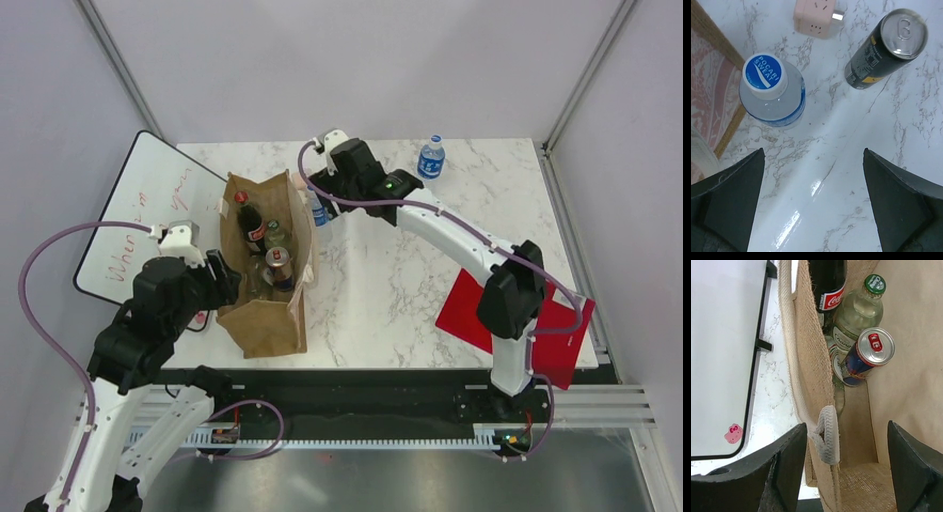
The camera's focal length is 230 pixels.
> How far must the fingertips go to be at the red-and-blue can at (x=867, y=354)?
15.8 centimeters.
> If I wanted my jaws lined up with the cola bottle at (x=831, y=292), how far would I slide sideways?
Left 1.9 centimeters.
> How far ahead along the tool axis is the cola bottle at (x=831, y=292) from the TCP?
19.4 centimeters.
